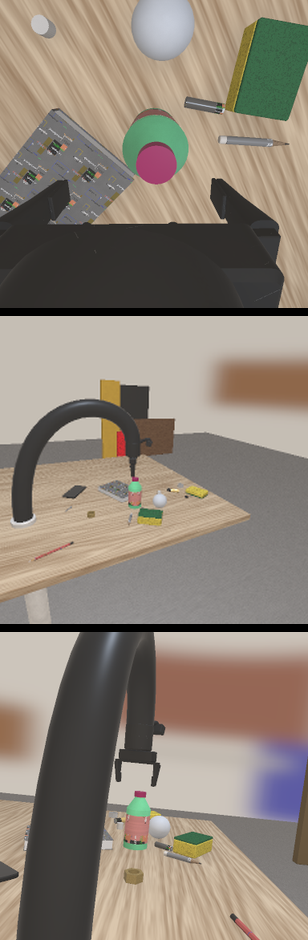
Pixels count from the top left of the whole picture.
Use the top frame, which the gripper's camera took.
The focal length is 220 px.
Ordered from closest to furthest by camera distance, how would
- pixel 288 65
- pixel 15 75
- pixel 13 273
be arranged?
pixel 13 273, pixel 288 65, pixel 15 75

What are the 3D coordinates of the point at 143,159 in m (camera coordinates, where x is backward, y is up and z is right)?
(-0.158, -0.004, -0.008)

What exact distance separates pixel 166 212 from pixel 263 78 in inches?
8.66

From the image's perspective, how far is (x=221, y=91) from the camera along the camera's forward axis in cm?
28.4

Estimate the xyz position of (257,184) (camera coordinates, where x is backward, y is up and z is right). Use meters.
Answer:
(-0.320, -0.044, 0.152)

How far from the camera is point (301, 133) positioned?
30.0 centimetres

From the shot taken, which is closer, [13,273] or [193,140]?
[13,273]

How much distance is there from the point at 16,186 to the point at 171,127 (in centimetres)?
23.6

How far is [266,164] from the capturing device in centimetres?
31.2

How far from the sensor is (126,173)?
28.8cm

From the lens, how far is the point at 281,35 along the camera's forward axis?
0.754ft

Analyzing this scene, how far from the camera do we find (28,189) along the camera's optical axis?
29.4cm

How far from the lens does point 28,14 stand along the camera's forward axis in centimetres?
25.6

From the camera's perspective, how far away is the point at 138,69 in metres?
0.28

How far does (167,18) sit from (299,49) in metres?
0.15

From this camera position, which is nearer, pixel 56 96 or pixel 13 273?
pixel 13 273

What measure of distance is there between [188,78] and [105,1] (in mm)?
132
